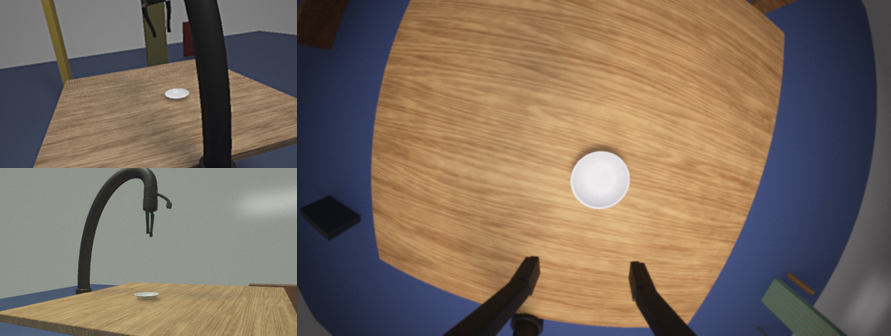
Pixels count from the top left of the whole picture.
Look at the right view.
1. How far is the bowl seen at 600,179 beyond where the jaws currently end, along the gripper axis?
The gripper's remaining advance to be level with the bowl seen at 600,179 is 0.295 m.
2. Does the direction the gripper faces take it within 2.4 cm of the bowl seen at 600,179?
yes
